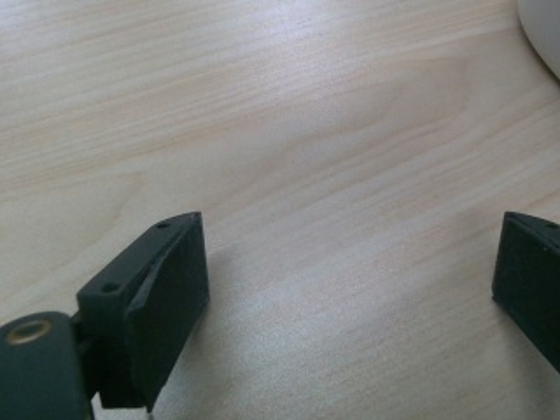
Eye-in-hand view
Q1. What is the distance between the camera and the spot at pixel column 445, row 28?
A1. 17.8 centimeters

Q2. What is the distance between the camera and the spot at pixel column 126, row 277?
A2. 7.0 centimeters

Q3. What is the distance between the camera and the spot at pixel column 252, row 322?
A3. 11.7 centimeters

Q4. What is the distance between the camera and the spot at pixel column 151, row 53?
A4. 17.8 centimeters

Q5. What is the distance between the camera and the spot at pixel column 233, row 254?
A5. 12.9 centimeters

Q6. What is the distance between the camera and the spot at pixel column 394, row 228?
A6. 12.9 centimeters

